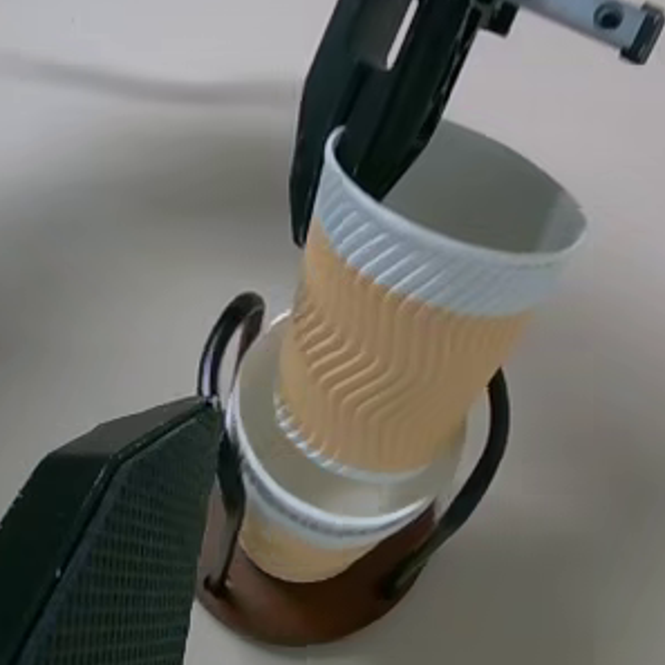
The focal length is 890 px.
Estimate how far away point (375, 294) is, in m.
0.204
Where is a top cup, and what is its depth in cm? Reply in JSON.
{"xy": [422, 283], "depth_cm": 19.8}
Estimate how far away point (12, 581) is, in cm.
6.4
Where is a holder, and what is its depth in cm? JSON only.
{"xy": [263, 607], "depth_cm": 33.1}
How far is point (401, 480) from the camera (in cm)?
25.3
